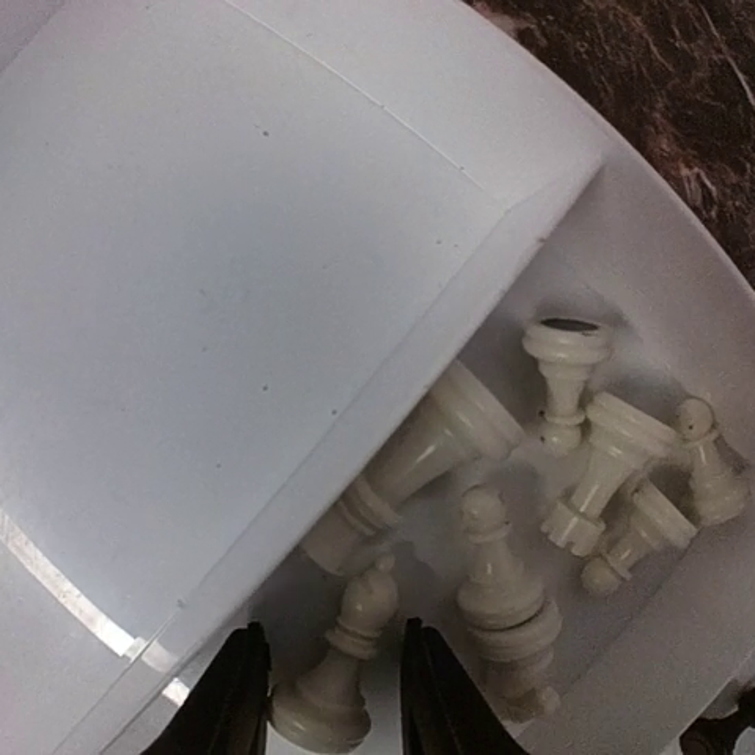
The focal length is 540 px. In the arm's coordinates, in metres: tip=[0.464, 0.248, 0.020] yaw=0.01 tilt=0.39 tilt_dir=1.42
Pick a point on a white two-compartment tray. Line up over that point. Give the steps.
White two-compartment tray: at (175, 247)
Where the gripper would land: (335, 651)
Error right in the picture ≈ -0.027 m
Error up in the picture ≈ 0.075 m
Picture right, in the arm's axes = (cos(yaw), sin(yaw)) = (cos(0.01), sin(0.01)) = (1.000, 0.010)
Picture up, in the arm's axes = (-sin(yaw), cos(yaw)) = (-0.010, 1.000)
Move = error right · picture right + error up · picture up = -0.027 · (1.000, 0.010) + 0.075 · (-0.010, 1.000) = (-0.028, 0.075) m
Goal = tip + move = (0.464, 0.248) + (-0.028, 0.075) = (0.436, 0.323) m
Length of the move = √((-0.028)² + 0.075²) = 0.080 m
Lined up to begin with (within 0.02 m)? 0.080 ≥ 0.02, so no
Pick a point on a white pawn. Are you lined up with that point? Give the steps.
White pawn: at (719, 499)
Where the gripper would land: (335, 651)
Error right in the picture ≈ 0.074 m
Error up in the picture ≈ 0.029 m
Picture right, in the arm's axes = (cos(yaw), sin(yaw)) = (cos(0.01), sin(0.01)) = (1.000, 0.010)
Picture up, in the arm's axes = (-sin(yaw), cos(yaw)) = (-0.010, 1.000)
Move = error right · picture right + error up · picture up = 0.074 · (1.000, 0.010) + 0.029 · (-0.010, 1.000) = (0.074, 0.030) m
Goal = tip + move = (0.464, 0.248) + (0.074, 0.030) = (0.538, 0.278) m
Length of the move = √(0.074² + 0.030²) = 0.080 m
Lined up (within 0.02 m)? 0.080 ≥ 0.02, so no
